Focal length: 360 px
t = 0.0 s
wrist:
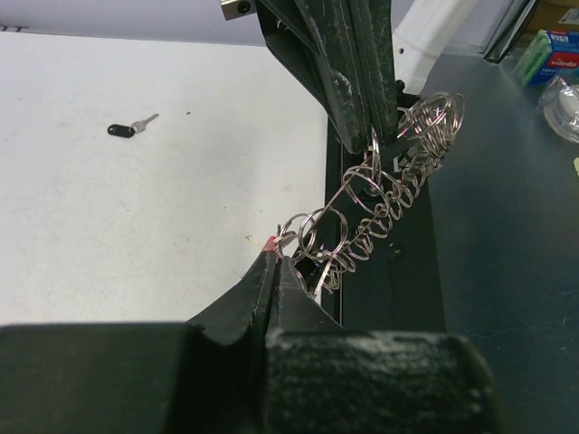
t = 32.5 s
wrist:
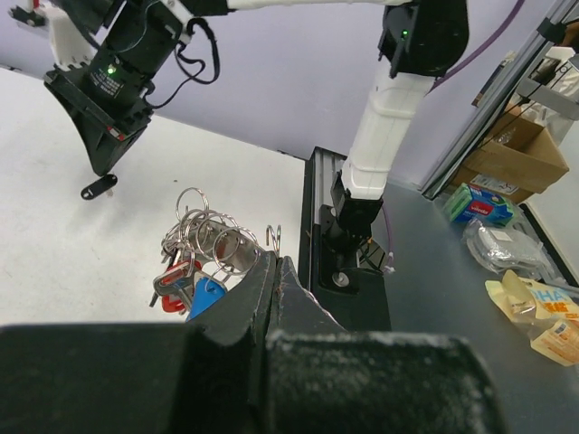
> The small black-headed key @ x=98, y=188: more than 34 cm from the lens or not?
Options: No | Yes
Yes
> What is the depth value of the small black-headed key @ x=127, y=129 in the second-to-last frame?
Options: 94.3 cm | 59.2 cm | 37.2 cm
59.2 cm
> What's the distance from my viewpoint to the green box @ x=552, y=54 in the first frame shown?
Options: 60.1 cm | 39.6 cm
60.1 cm
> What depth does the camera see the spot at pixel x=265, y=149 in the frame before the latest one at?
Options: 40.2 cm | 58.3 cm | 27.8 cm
58.3 cm
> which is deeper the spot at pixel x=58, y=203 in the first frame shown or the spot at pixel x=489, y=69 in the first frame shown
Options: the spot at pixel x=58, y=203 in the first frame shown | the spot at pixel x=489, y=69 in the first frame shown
the spot at pixel x=489, y=69 in the first frame shown
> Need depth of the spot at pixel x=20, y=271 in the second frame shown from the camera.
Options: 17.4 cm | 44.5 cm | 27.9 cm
44.5 cm
